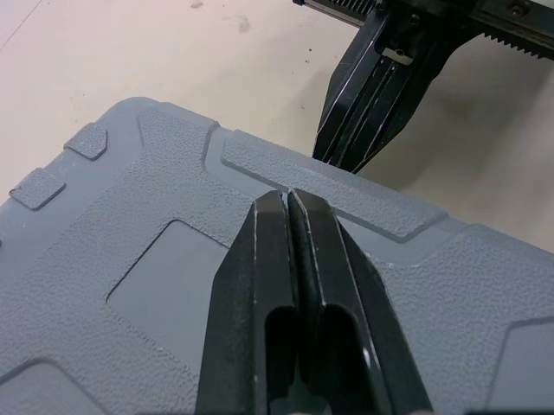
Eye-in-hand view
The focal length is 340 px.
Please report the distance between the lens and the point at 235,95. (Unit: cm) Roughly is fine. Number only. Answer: 20
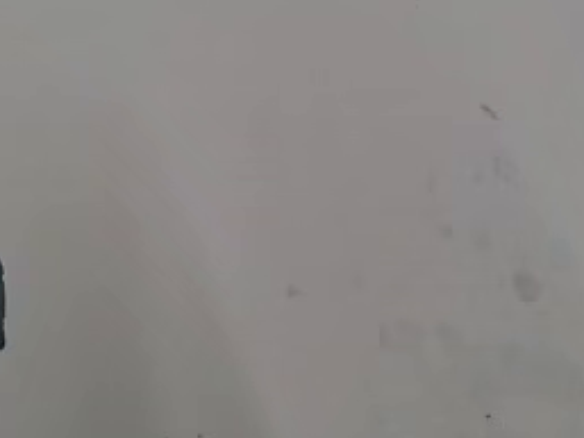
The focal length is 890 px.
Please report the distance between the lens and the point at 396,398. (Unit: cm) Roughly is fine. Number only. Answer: 17
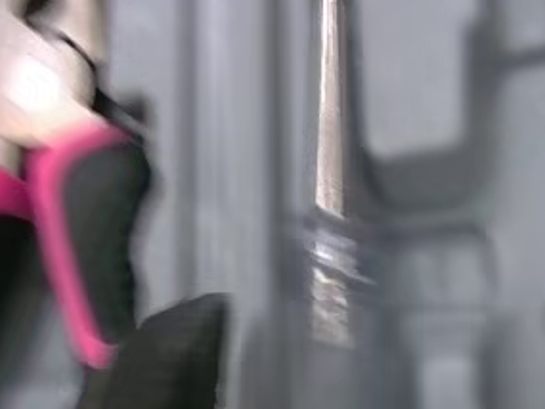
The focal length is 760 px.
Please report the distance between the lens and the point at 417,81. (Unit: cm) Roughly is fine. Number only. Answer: 12
